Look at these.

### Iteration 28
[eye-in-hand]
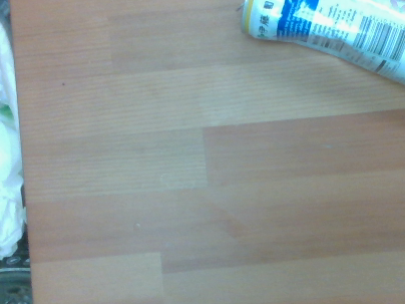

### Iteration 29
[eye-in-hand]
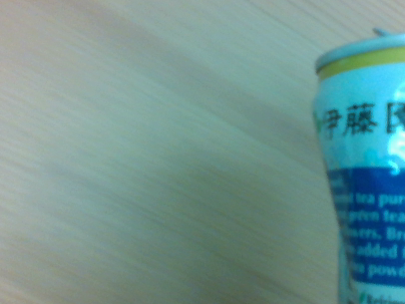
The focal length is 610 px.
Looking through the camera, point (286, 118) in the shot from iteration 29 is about 220 mm away.
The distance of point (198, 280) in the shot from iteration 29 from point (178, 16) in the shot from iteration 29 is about 93 mm.
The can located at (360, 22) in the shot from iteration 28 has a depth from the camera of 377 mm.
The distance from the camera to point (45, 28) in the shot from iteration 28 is 456 mm.
